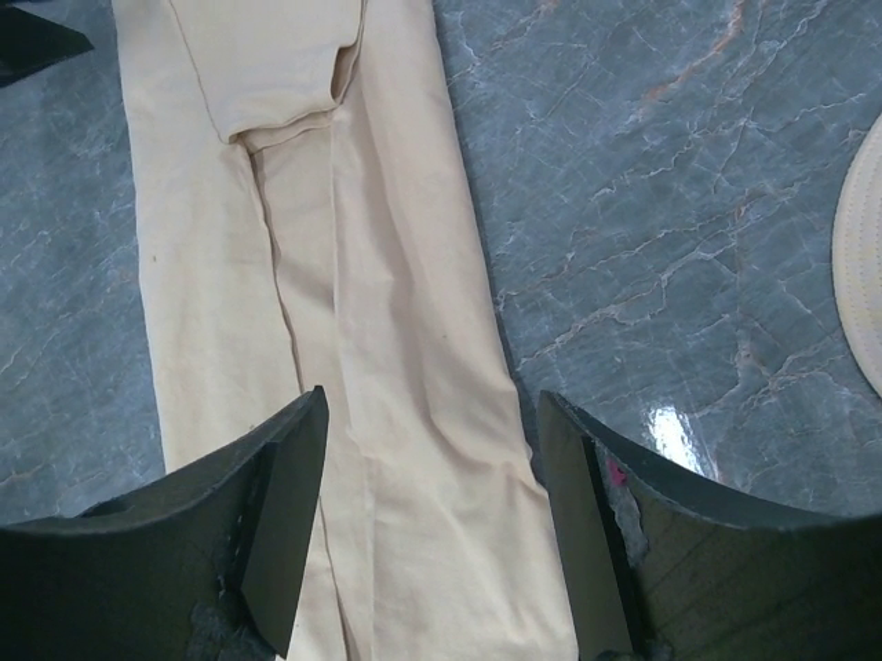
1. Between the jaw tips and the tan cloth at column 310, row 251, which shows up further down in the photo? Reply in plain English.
In the photo, the jaw tips appear further down.
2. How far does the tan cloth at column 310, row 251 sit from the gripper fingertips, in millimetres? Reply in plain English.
248 millimetres away.
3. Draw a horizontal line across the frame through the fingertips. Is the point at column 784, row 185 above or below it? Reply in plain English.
In the frame, the point at column 784, row 185 is above the fingertips.
